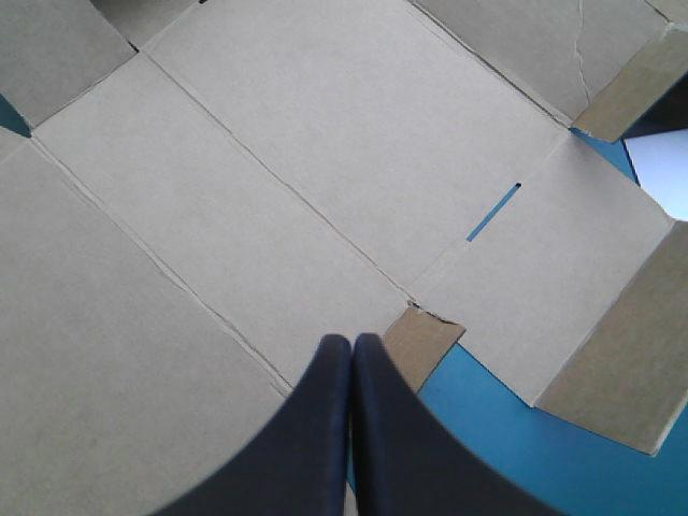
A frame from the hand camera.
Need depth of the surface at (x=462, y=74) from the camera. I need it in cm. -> Estimated at 41.3 cm.
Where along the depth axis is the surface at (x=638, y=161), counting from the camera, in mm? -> Its depth is about 405 mm.
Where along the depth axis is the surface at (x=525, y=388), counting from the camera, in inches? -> 14.1 in.
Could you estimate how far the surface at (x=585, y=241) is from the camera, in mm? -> Estimated at 387 mm.
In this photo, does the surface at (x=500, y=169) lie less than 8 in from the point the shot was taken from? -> no
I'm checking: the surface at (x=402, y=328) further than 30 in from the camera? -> no
